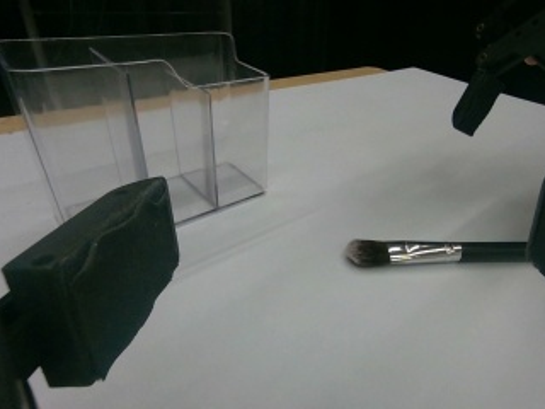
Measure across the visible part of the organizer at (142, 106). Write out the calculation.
Real span ≈ 12.3 cm
Edge pixels: (29, 134), (266, 125)
Span in the image = √((266 − 29)² + (134 − 125)²) = 237 px
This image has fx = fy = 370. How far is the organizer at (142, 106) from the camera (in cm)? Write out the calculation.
Depth = focal length × real span ÷ span in the image = 370 × 12.3 ÷ 237 = 19.2 cm
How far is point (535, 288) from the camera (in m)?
0.22
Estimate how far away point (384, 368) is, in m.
0.16
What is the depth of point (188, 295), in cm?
18.7
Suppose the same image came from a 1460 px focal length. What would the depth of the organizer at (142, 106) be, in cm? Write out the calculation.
Depth = focal length × real span ÷ span in the image = 1460 × 12.3 ÷ 237 = 75.8 cm
